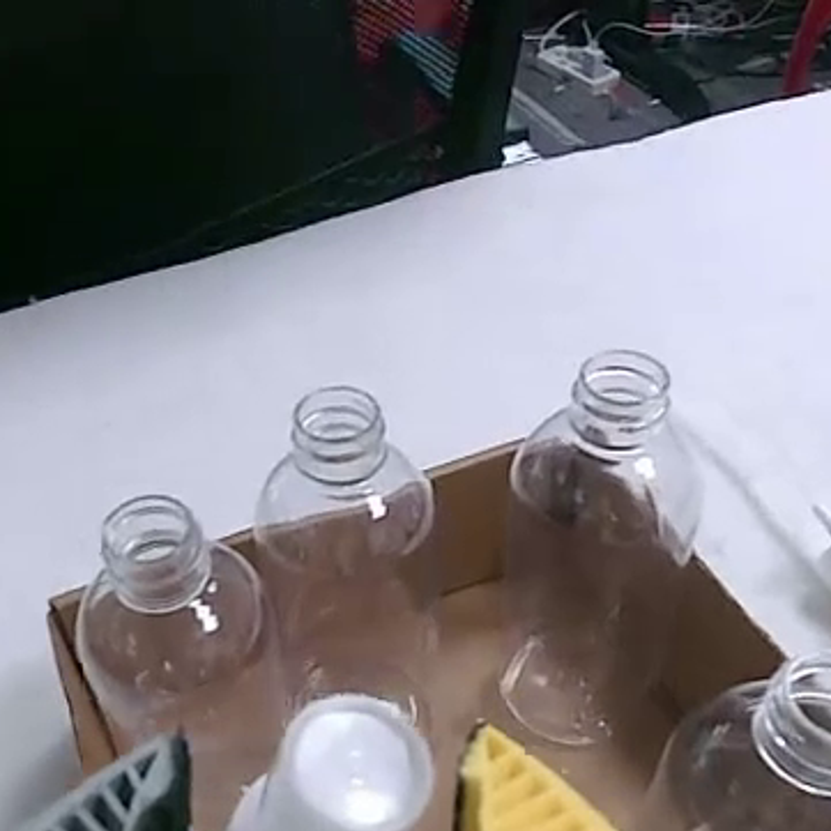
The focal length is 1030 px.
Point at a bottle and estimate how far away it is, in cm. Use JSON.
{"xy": [606, 489], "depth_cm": 23.2}
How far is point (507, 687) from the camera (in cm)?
30.0
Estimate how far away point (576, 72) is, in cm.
197.1
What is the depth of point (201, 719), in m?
0.22
